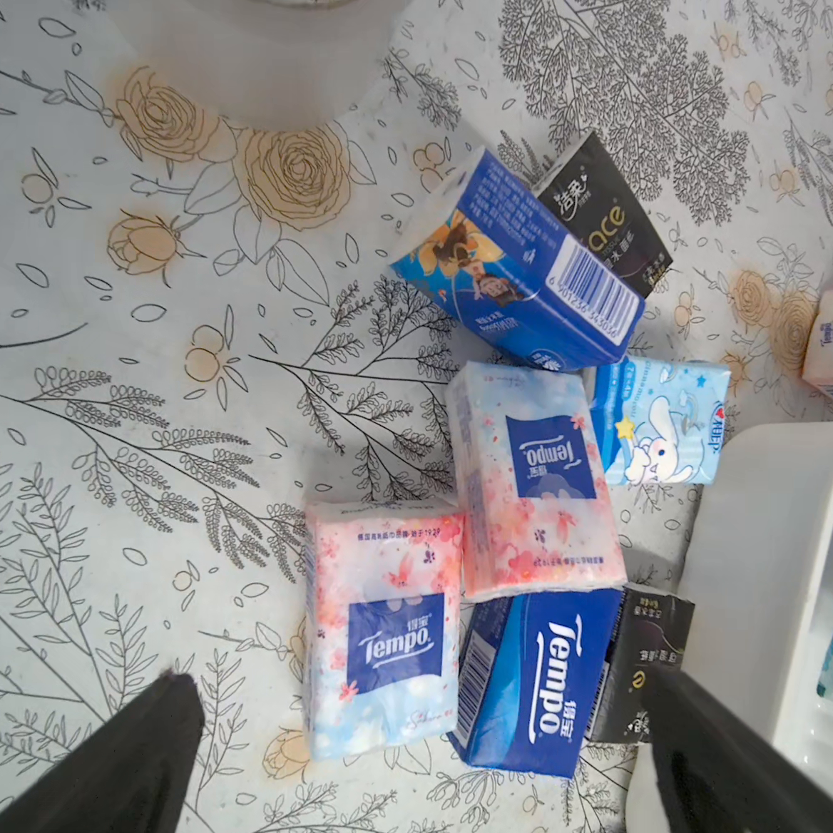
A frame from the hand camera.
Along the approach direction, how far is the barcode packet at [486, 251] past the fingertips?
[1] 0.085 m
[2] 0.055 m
1
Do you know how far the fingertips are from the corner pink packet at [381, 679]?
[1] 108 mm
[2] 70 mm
2
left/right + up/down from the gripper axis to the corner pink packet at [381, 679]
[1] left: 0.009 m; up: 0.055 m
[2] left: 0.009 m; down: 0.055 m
2
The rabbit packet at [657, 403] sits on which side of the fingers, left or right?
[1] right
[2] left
1
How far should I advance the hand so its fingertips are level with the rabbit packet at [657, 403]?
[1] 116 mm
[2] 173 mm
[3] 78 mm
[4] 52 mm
1
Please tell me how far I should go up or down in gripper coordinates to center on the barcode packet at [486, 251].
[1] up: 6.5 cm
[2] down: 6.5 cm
1
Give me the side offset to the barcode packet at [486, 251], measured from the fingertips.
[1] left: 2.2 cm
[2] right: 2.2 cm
2
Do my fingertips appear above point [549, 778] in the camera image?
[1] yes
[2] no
1
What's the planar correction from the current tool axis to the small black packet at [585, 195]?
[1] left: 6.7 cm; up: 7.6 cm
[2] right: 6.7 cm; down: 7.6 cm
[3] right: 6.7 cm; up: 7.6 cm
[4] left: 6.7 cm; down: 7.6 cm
3
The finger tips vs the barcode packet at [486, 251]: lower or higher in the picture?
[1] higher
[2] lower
2
